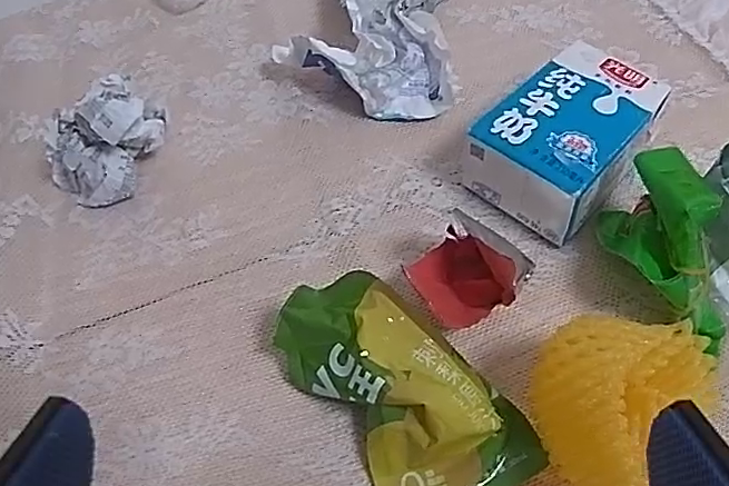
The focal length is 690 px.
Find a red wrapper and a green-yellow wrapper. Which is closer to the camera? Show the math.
Red wrapper: pixel (468, 274), depth ≈ 29.9 cm
Green-yellow wrapper: pixel (415, 395), depth ≈ 25.3 cm
Compare the depths: 25.3 < 29.9
Closer to the camera: green-yellow wrapper
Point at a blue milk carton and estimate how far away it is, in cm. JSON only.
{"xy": [564, 137], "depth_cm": 31.5}
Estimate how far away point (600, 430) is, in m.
0.22
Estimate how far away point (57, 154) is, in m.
0.34
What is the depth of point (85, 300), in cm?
31.4
